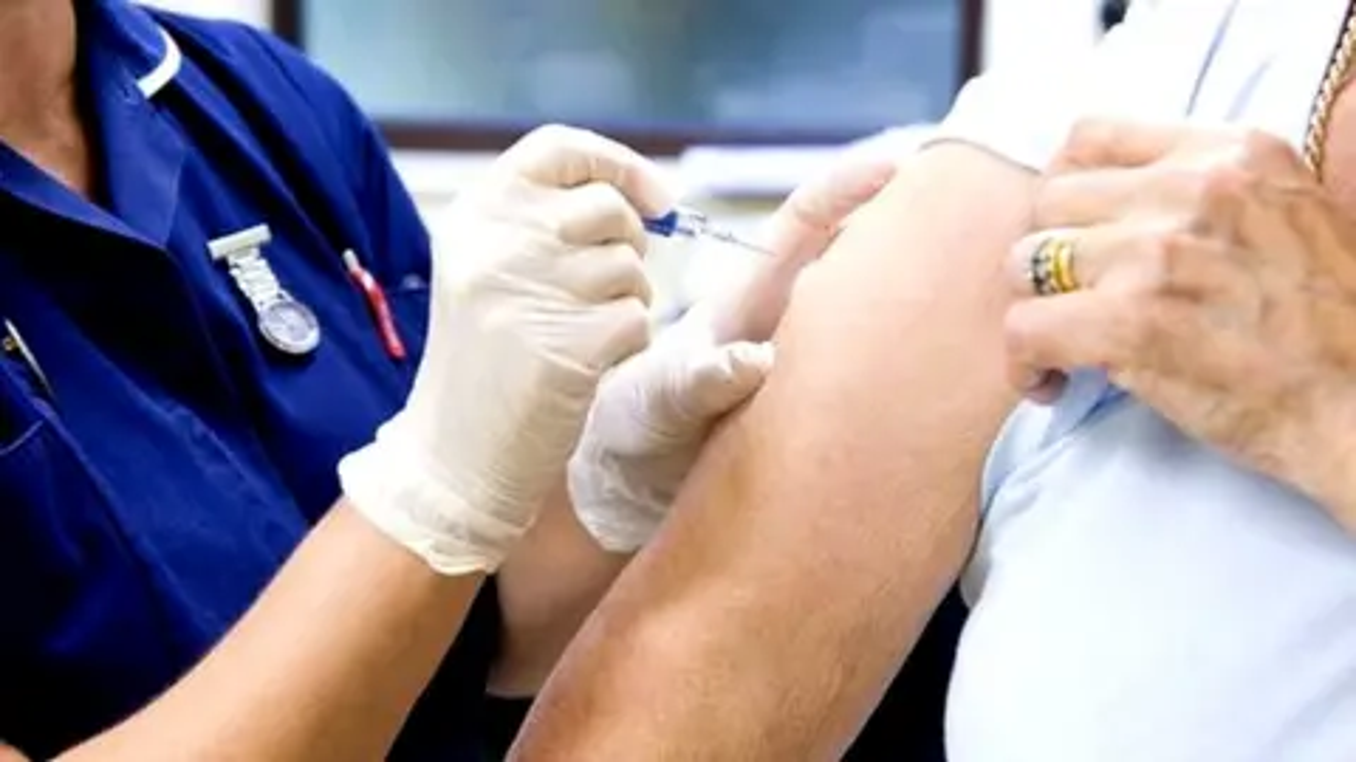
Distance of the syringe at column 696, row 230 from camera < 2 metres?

yes

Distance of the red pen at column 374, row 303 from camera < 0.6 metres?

no

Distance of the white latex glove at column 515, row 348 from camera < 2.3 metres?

yes

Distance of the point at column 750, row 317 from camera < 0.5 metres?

no

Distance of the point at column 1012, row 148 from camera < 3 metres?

yes

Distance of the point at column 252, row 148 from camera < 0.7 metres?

no

